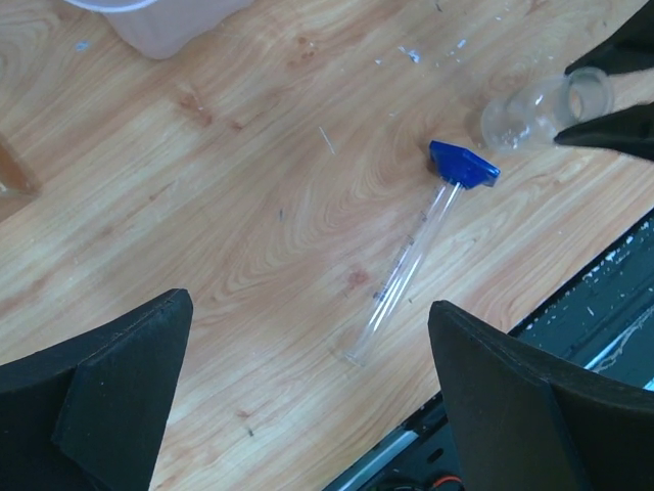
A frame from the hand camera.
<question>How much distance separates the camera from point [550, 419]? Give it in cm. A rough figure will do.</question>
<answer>7 cm.</answer>
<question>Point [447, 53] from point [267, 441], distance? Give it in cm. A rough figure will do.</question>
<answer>32 cm.</answer>
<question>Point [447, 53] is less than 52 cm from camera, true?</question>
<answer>Yes.</answer>
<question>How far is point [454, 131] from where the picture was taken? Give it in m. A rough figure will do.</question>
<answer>0.35 m.</answer>
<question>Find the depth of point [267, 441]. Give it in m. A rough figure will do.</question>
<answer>0.33 m.</answer>
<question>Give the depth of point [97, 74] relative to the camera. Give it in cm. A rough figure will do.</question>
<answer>29 cm.</answer>
